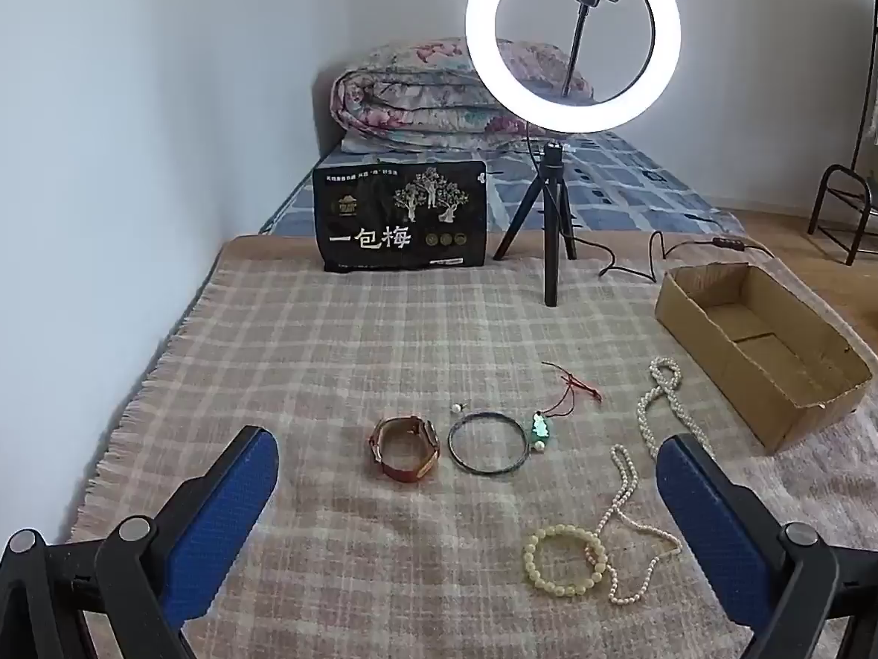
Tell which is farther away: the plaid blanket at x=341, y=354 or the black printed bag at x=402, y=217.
black printed bag
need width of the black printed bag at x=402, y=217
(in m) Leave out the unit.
0.148
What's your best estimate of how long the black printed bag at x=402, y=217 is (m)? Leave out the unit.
0.238
